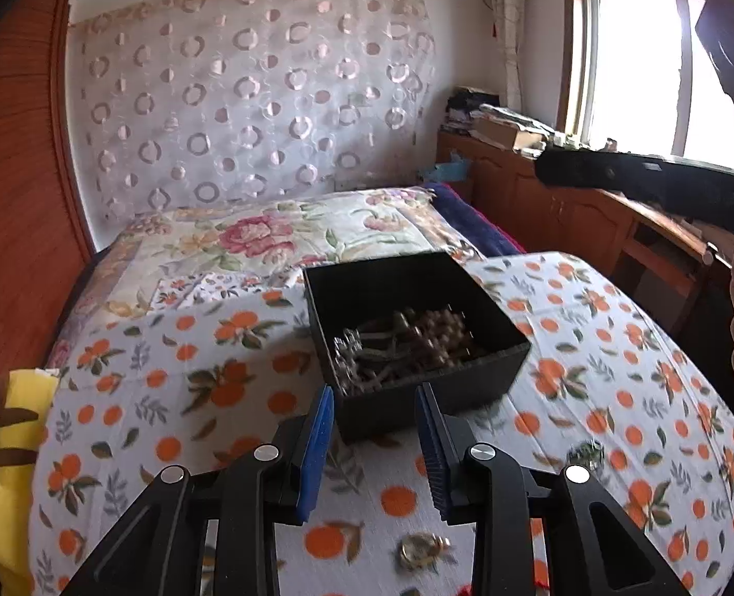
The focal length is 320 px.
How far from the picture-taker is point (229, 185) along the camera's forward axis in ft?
5.887

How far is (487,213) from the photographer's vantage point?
1.775 metres

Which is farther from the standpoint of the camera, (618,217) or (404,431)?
(618,217)

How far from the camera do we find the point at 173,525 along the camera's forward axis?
0.045 m

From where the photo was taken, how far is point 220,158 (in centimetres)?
167.5

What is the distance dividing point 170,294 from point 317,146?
4.880ft

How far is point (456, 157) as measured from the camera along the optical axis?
1853mm

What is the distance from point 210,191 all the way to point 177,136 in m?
0.431

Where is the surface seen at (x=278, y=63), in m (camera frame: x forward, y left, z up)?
(1.455, 0.529, 1.386)

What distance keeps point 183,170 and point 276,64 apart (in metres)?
0.852

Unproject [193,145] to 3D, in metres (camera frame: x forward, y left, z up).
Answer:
(1.558, 1.046, 0.927)

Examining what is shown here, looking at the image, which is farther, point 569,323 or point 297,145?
point 297,145

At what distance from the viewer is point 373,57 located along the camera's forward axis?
1.584m

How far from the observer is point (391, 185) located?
211.5cm

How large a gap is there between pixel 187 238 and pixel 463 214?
1.052 meters

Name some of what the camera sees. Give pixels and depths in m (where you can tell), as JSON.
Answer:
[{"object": "beads", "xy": [431, 331], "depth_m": 0.236}, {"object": "black box", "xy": [418, 386]}, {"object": "bed", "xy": [169, 375], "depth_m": 0.223}, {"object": "ring", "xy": [420, 551]}]

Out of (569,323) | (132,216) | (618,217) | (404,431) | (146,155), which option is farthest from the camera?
(132,216)

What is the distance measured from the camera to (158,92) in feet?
4.163
